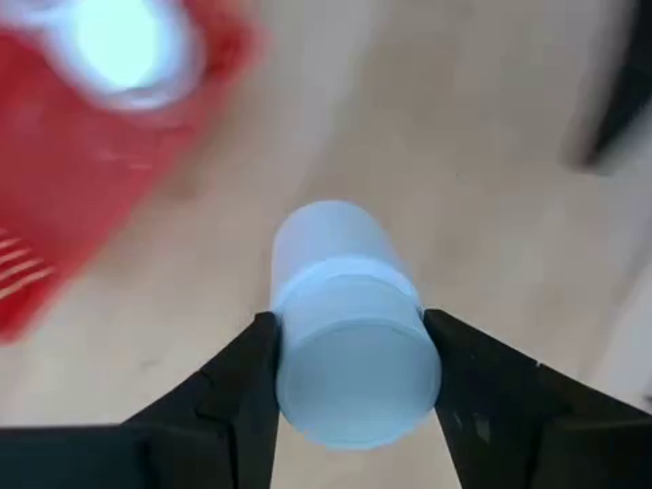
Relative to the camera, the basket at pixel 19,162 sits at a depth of 199 mm.
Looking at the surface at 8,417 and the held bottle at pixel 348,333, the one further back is the surface at 8,417.
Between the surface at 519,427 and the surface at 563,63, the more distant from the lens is the surface at 563,63.
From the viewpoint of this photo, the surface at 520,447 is 65 mm away.
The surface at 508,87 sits 230 mm from the camera.
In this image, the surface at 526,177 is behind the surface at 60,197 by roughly 33 mm.
